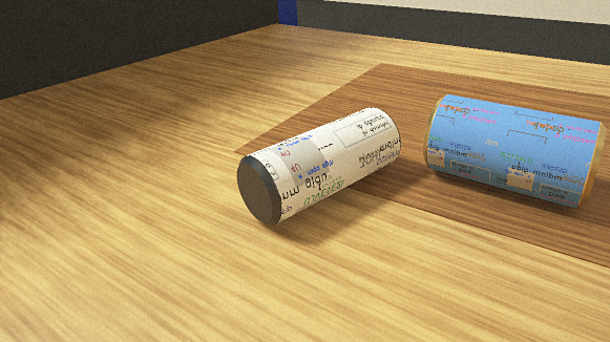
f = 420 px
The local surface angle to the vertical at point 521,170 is 0 deg.
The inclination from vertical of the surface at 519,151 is 24 deg.
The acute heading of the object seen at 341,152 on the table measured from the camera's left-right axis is 39 deg.
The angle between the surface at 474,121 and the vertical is 51 deg.
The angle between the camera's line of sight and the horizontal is 31 deg.
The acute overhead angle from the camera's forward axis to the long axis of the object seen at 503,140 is 52 deg.
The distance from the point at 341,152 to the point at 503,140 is 120 mm.
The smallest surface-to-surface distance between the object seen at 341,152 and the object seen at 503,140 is 20 mm.
